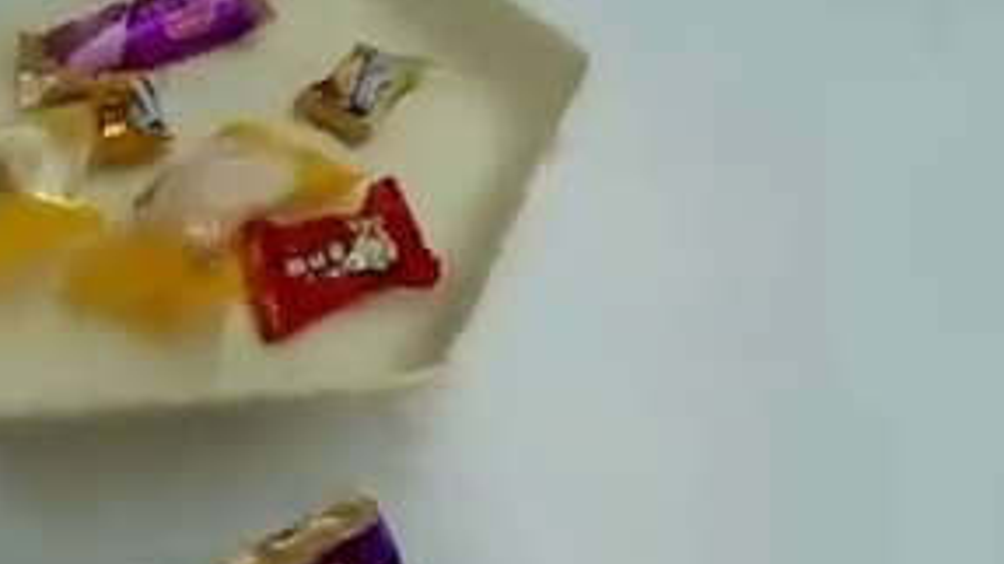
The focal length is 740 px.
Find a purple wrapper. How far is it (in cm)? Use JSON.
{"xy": [148, 29], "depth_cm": 21.2}
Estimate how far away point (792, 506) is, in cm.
16.8
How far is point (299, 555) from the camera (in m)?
0.14
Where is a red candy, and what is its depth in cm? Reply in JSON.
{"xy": [320, 264], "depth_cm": 17.2}
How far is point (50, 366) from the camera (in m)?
0.17
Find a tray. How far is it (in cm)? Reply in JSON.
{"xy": [470, 134], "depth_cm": 21.2}
